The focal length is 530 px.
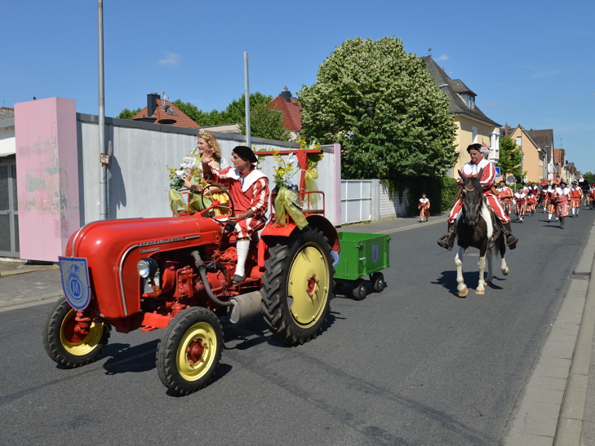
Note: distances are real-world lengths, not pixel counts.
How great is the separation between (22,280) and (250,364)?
7.01 m

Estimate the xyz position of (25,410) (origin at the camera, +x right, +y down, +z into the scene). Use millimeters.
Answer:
(-2089, 1443, 4098)

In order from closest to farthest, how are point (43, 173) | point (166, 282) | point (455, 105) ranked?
point (166, 282) < point (43, 173) < point (455, 105)

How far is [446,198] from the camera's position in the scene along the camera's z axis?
1423 inches

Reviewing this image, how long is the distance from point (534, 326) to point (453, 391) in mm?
2677

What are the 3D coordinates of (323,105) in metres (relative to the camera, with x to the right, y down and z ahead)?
(1.43, -6.43, 28.90)

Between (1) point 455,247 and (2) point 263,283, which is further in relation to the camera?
(1) point 455,247

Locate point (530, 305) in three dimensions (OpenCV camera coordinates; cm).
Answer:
(343, 121, 771)

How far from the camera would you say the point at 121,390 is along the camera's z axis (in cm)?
446

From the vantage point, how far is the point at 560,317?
22.7 feet

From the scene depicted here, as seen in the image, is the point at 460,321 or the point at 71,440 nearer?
the point at 71,440

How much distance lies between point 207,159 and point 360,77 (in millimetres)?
22531

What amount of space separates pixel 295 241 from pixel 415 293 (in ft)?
11.9

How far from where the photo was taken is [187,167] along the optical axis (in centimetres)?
648

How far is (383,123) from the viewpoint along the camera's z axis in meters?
26.9

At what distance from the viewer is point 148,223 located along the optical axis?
4.59 m

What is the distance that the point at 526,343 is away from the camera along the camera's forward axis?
5.85 metres

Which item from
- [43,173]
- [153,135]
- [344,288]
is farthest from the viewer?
[153,135]

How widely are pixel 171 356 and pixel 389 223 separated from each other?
21.9m

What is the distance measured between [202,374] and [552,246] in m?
13.5

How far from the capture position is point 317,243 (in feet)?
19.7

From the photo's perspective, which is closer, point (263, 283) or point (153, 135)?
point (263, 283)

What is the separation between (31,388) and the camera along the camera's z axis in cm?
455
